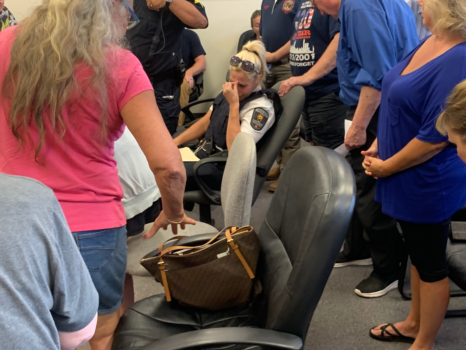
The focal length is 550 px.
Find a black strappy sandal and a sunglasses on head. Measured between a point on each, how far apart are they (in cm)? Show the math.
Black strappy sandal: at (390, 335), depth ~ 229.6 cm
Sunglasses on head: at (244, 65), depth ~ 267.2 cm
Difference in the image plane ~ 135.1 cm
Depth difference = 267.2 - 229.6 = 37.6 cm
Total distance = sqrt(difference in the image plane**2 + depth difference**2) = sqrt(135.1**2 + 37.6**2) = 140.2 cm
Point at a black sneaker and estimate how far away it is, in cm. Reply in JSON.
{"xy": [375, 286], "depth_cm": 255.4}
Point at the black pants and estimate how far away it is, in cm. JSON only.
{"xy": [371, 216], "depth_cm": 247.7}
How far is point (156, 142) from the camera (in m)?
1.714
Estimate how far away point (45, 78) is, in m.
1.627
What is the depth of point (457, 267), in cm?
203.8
